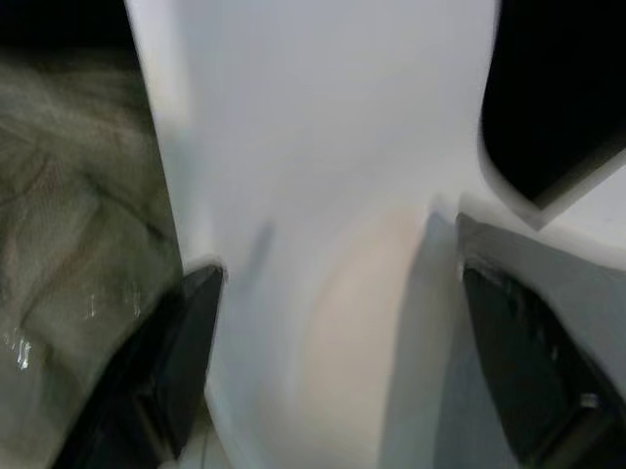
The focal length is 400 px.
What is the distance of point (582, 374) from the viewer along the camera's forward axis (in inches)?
2.71

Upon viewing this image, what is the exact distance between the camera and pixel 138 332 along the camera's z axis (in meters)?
0.078

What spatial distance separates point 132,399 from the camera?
0.068m

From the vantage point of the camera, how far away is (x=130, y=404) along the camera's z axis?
0.222 feet

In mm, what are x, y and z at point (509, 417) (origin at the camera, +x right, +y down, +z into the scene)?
(42, 40, 86)

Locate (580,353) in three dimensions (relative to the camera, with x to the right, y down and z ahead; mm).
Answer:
(49, 22, 73)

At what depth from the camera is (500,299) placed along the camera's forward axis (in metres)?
0.092

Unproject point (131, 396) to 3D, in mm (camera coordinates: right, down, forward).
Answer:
(-31, 28, 67)

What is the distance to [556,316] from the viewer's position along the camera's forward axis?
82mm

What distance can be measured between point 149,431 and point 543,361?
0.075m

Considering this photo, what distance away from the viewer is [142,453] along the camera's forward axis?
7.4cm

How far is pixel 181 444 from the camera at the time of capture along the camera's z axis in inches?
3.22

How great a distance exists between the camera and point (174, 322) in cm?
8.1
